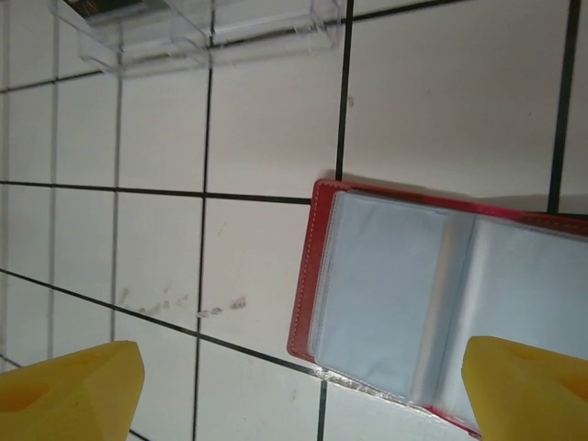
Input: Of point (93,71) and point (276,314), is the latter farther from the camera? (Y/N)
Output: N
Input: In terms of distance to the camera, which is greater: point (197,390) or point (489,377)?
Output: point (197,390)
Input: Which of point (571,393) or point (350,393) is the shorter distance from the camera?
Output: point (571,393)
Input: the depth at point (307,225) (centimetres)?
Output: about 21.0 centimetres
